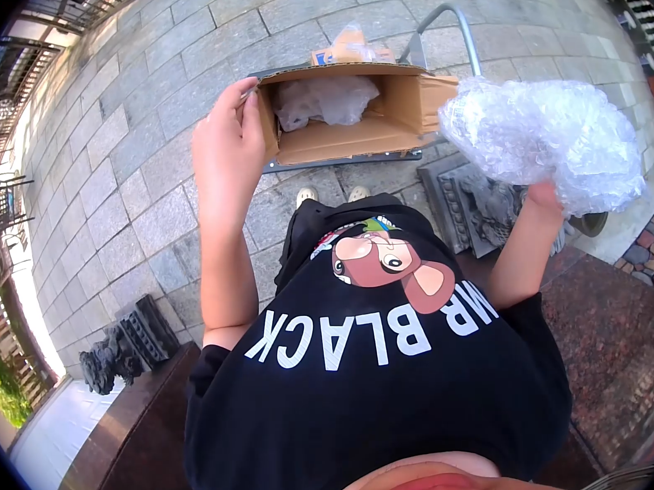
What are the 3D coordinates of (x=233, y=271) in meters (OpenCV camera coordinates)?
(-0.106, 0.030, 0.278)

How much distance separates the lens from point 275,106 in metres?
0.363

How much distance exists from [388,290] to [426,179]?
4.084 ft

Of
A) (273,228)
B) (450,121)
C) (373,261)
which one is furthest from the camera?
(273,228)

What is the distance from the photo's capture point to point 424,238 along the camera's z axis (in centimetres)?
42.2

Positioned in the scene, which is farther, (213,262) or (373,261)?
(373,261)

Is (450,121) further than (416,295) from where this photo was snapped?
No

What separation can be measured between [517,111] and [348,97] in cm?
29.3

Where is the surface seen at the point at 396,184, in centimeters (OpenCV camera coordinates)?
(39.7, -34.7, 141.8)

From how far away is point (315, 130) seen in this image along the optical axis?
37.4cm

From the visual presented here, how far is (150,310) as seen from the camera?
163.2 cm

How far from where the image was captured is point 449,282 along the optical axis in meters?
0.250

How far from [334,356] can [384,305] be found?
7.2cm

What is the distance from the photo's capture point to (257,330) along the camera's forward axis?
0.825 ft

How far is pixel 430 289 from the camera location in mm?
246

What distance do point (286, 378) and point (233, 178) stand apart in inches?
7.30

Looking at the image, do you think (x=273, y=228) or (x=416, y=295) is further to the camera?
(x=273, y=228)

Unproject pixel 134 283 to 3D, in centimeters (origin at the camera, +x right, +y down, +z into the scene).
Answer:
(-161.2, 32.9, 168.4)

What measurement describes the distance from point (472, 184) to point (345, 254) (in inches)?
34.92

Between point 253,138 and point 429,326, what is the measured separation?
0.239 metres

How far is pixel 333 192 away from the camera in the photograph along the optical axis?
56.75 inches

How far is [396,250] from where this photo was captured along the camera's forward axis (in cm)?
32.9

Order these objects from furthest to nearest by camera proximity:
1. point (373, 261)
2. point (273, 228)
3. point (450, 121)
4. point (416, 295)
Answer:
point (273, 228)
point (373, 261)
point (416, 295)
point (450, 121)
